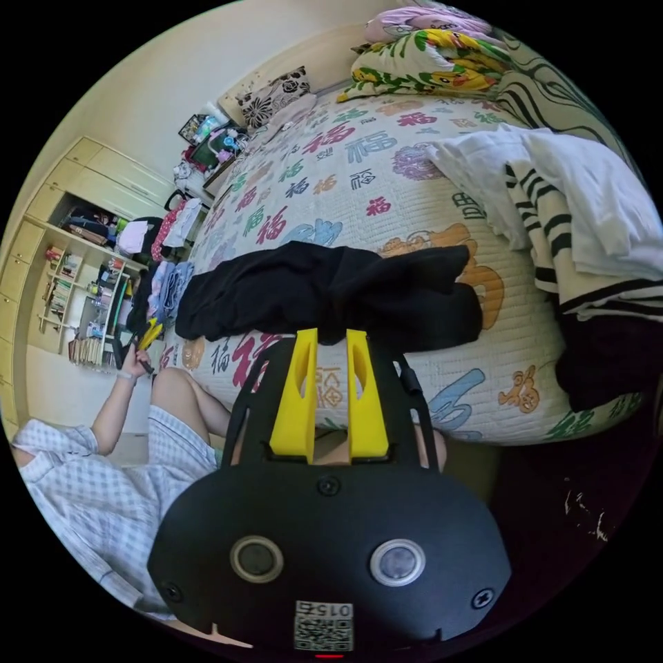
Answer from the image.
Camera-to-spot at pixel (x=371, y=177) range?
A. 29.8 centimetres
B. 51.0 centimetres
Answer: A
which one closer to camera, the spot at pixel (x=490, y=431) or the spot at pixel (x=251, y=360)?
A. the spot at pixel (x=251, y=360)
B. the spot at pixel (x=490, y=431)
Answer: B
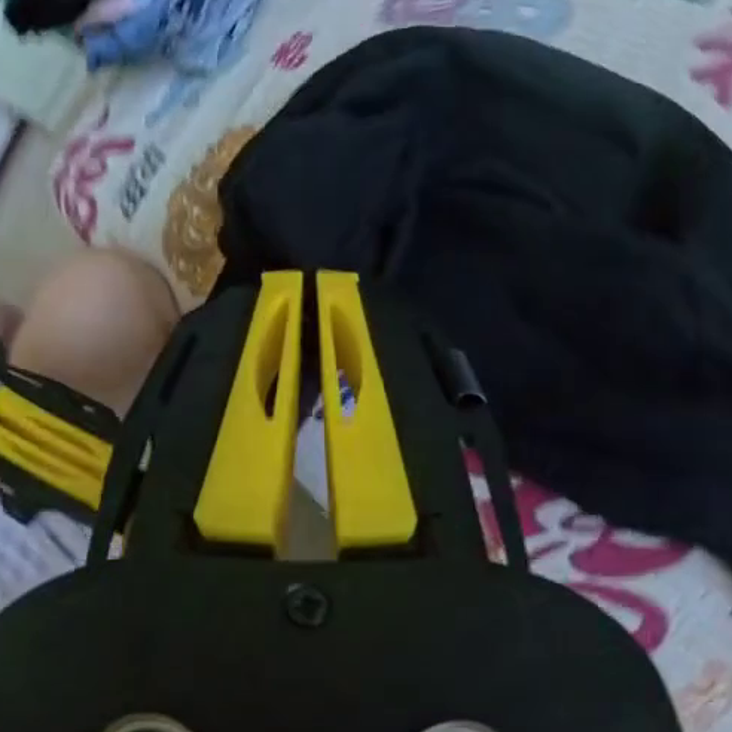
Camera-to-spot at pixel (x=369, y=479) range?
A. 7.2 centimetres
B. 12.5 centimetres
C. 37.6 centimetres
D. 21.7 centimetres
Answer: A
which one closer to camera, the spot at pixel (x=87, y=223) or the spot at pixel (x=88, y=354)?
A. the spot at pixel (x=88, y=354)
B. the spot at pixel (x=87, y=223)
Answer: A
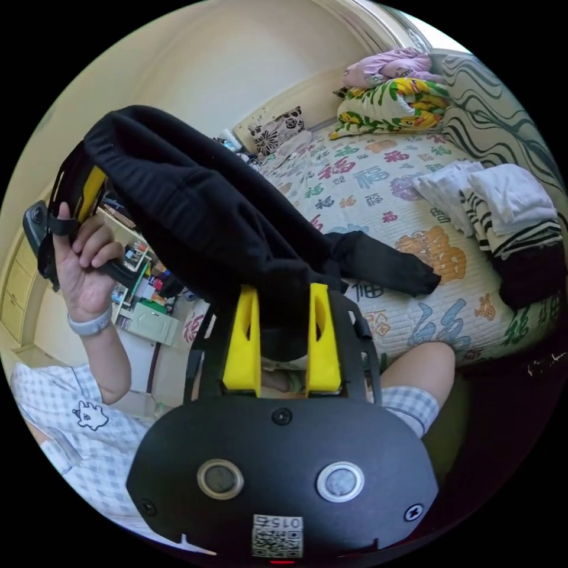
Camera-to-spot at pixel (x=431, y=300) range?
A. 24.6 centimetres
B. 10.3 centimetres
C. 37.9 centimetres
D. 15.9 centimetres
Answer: A
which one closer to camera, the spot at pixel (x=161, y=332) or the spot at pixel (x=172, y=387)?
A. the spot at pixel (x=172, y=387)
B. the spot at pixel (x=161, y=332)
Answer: A
